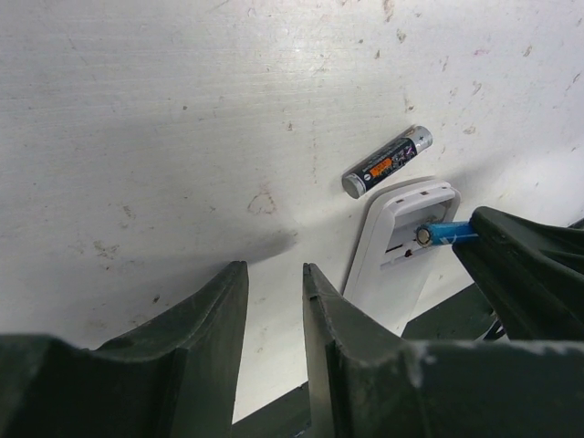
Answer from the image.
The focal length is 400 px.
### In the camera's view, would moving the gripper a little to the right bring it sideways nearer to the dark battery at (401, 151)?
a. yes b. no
a

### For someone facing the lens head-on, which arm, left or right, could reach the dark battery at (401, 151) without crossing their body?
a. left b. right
a

